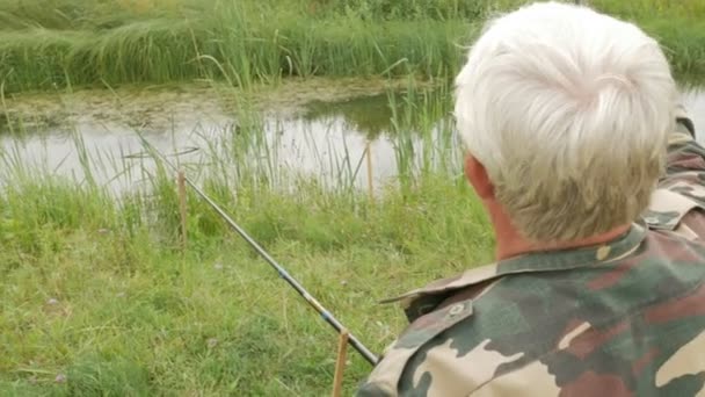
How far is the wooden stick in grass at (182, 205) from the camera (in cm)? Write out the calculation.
Edges: (180, 170), (185, 249)
Real size ≈ 31.1 cm
Size in pixels = √((185 − 180)² + (249 − 170)²) = 79 px
Focal length ≈ 810 px
Distance from the camera = focal length × real size ÷ size in pixels = 810 × 31.1 ÷ 79 = 318.9 cm
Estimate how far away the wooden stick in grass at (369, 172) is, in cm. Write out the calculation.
Edges: (368, 141), (371, 198)
Real size ≈ 27.6 cm
Size in pixels = √((371 − 368)² + (198 − 141)²) = 57 px
Distance from the camera = focal length × real size ÷ size in pixels = 810 × 27.6 ÷ 57 = 392.2 cm
